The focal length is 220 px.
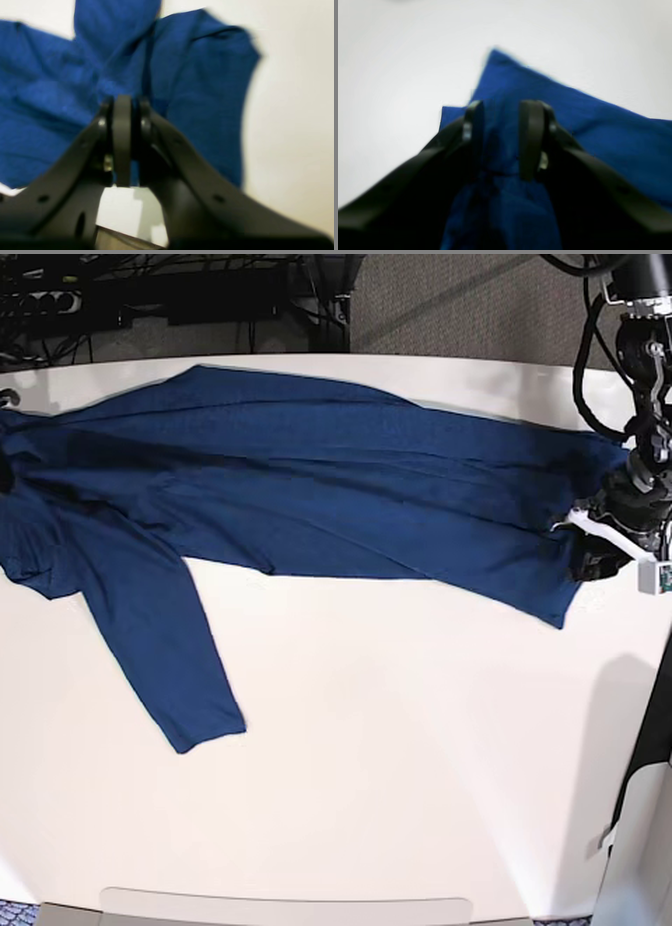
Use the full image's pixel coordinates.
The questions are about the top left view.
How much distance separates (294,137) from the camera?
225mm

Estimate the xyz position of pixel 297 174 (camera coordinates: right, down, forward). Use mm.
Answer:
(122, 46, 220)

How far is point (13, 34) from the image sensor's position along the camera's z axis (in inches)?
10.87

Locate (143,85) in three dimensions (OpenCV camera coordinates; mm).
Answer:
(-26, -44, 234)

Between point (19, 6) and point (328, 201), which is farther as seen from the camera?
point (19, 6)

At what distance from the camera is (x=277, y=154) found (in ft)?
0.738

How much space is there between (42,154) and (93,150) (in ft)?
0.663

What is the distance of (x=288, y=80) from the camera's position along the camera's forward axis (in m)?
0.234

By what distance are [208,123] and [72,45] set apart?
0.195 m

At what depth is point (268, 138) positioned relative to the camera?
228mm

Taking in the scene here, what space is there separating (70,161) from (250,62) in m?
0.220

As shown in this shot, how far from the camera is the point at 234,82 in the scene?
0.238 metres

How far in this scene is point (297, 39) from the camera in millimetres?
240

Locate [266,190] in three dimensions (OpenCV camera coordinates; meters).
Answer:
(0.094, 0.062, 0.221)

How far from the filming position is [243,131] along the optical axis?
229mm

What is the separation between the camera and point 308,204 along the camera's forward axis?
0.702ft

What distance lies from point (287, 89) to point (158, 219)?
186 mm

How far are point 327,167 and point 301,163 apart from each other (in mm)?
20

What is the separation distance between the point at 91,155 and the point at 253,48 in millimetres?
223
